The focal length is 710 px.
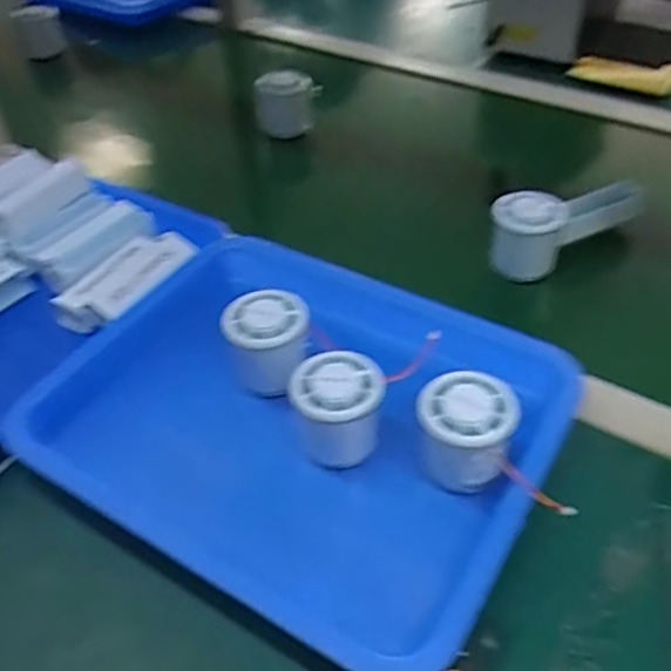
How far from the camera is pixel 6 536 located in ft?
1.468

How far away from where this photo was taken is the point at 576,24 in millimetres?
854

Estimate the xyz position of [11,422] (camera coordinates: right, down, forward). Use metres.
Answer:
(-0.218, 0.059, 0.474)

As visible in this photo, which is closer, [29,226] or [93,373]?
[93,373]

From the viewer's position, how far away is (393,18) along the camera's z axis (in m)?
1.446

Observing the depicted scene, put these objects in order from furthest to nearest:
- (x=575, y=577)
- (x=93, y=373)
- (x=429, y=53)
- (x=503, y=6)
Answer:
(x=429, y=53)
(x=503, y=6)
(x=93, y=373)
(x=575, y=577)

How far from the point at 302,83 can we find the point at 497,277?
1.122 ft

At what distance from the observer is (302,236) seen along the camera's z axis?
1002 mm

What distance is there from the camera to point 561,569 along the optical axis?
41.0cm

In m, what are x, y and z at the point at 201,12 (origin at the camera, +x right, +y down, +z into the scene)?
(-0.231, -0.556, 1.214)

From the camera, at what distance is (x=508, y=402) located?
0.431 metres

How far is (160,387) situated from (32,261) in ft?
0.571

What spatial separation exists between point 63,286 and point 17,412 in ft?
0.493

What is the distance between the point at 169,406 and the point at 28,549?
0.154 meters

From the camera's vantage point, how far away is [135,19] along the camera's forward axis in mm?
1137

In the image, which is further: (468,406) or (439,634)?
(468,406)

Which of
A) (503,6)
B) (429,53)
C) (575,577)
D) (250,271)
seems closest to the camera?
(575,577)

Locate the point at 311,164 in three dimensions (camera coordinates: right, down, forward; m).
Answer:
(-0.029, -0.208, 0.858)

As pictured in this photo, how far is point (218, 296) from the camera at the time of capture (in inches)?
22.93

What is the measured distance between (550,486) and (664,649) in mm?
103

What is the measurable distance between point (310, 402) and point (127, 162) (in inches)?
43.46

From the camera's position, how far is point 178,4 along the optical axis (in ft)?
3.842
